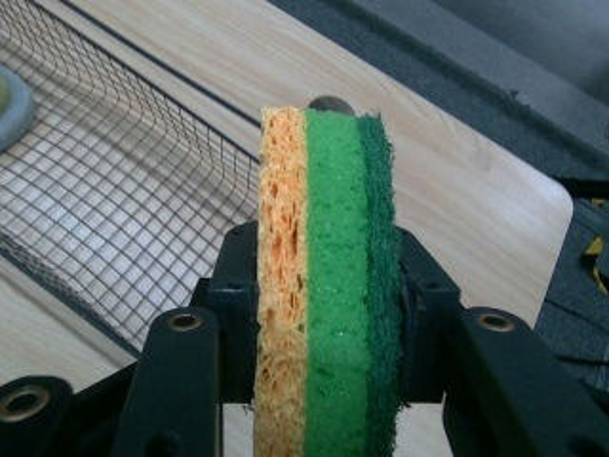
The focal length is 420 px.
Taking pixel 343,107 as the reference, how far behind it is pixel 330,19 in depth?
about 0.887 m
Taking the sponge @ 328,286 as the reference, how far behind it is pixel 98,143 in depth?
about 0.265 m
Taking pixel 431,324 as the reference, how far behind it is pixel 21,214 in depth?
about 0.227 m
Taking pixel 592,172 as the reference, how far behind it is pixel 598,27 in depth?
about 0.263 m
